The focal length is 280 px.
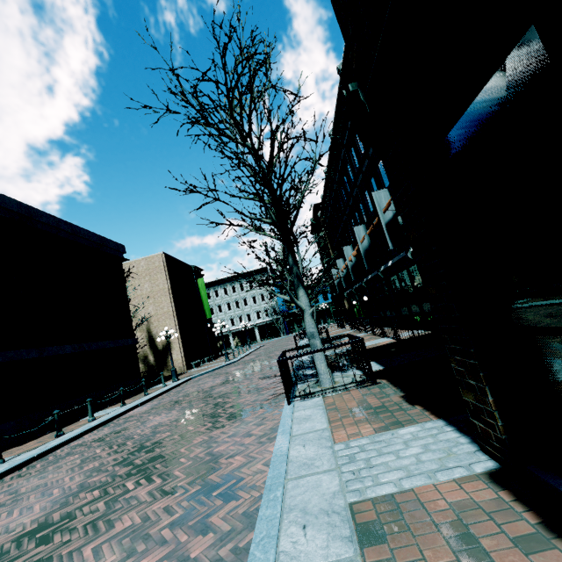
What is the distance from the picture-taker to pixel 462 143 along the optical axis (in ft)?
7.93

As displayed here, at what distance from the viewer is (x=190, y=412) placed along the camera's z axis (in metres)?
8.91

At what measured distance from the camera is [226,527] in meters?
2.96

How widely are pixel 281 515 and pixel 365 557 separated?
3.05 ft

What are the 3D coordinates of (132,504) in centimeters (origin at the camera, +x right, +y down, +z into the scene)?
(-211, 316, 398)

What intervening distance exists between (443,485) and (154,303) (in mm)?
28269

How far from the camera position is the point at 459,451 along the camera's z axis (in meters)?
2.98

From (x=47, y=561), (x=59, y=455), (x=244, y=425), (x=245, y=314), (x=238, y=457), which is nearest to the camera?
(x=47, y=561)

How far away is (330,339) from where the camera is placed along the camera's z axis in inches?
328

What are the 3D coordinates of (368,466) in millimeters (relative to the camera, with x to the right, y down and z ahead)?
(976, 2074, 3139)

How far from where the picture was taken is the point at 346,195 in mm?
21766

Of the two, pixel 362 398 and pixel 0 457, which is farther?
pixel 0 457

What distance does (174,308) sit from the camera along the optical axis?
27.2m

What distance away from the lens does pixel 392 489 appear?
2660 mm

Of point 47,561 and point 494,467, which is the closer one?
point 494,467

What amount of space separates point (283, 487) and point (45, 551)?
119 inches

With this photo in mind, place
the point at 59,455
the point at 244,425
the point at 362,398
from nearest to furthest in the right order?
the point at 362,398 < the point at 244,425 < the point at 59,455

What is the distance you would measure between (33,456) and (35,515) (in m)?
4.66

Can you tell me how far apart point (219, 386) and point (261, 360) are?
23.1 feet

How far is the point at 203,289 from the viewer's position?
3488 centimetres

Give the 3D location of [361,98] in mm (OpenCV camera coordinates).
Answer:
(863, -1958, 3020)

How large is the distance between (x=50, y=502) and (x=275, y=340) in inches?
1662

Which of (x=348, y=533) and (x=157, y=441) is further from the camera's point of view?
(x=157, y=441)
